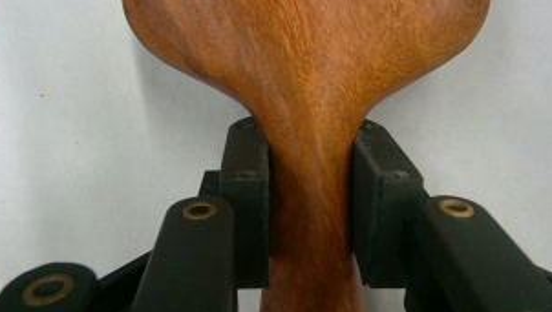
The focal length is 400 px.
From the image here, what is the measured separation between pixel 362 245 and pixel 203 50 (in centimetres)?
5.5

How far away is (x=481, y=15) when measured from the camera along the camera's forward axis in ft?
0.302

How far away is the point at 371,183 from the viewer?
7.7cm

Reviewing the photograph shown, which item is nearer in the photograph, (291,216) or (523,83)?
(291,216)

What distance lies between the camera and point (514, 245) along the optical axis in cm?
6.2

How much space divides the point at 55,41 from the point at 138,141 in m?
0.042

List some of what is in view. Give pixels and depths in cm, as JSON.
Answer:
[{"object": "hairbrush", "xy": [309, 50], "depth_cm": 8.7}]

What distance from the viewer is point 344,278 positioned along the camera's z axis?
3.46 inches

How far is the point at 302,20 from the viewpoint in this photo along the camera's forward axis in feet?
0.281

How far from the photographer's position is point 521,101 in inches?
4.51

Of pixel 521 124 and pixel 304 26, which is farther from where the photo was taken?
pixel 521 124

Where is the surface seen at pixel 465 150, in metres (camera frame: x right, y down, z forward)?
(0.054, -0.002, 0.113)

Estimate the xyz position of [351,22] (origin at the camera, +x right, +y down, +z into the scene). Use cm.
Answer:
(1.7, -2.9, 8.7)

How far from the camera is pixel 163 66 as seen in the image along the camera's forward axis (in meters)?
0.119

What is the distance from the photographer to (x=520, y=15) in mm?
119

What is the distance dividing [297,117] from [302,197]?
1.8 centimetres

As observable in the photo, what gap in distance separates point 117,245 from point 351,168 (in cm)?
6.8
